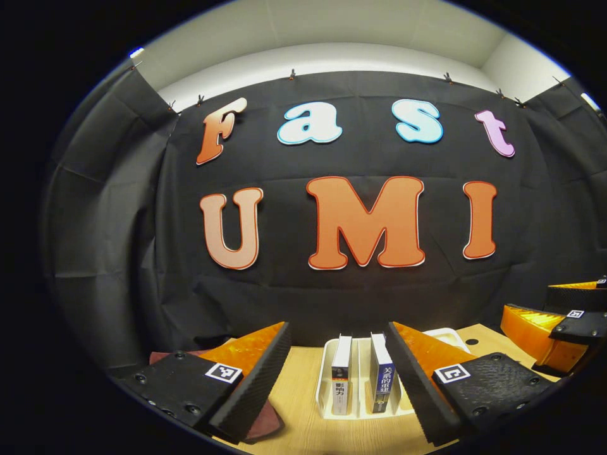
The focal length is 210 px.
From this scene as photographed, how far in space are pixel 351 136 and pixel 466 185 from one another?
0.445 m

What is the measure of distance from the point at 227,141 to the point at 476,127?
1026mm

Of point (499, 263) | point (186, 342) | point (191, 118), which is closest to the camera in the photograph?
point (499, 263)

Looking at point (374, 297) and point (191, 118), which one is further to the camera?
point (191, 118)

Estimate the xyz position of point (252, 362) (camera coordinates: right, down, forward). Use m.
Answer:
(-0.031, 0.081, 0.084)

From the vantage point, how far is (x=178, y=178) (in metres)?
0.772

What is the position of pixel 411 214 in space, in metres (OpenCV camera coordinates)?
(0.326, -0.047, 0.552)

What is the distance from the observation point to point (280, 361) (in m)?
0.107

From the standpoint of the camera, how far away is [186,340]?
611mm

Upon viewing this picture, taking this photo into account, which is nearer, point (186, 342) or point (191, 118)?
point (186, 342)

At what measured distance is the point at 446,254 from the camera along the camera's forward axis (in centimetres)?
53.5

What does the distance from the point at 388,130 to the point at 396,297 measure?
65.5cm

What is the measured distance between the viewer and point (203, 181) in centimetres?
73.7

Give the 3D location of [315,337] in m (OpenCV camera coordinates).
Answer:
(0.031, 0.475, 0.669)

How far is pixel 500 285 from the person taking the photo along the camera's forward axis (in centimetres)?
48.8

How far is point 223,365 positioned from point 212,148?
865 mm

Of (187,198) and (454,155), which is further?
(187,198)

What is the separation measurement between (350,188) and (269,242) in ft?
1.057

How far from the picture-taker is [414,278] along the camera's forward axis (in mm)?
566

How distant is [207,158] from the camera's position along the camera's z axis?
73.2 cm

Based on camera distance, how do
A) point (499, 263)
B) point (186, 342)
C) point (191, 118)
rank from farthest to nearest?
1. point (191, 118)
2. point (186, 342)
3. point (499, 263)

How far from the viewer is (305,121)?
626mm

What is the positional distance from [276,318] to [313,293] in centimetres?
19.8
